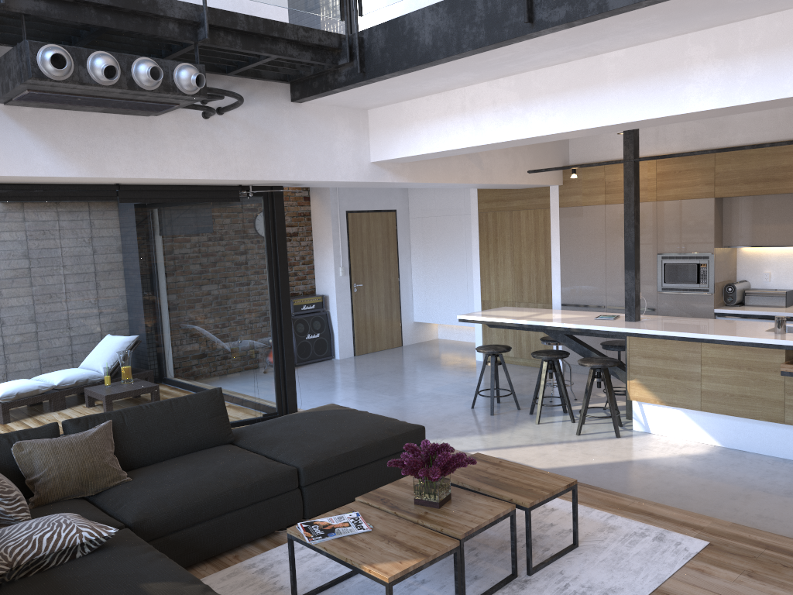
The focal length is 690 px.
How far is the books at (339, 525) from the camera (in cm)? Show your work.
Edge pixels: (301, 533), (363, 519)
Physical size ≈ 27.8 cm
Size in the image = √((363 - 301)² + (533 - 519)²) = 64 px
Distance = focal length · physical size / size in the image = 690 · 27.8 / 64 = 299.7 cm
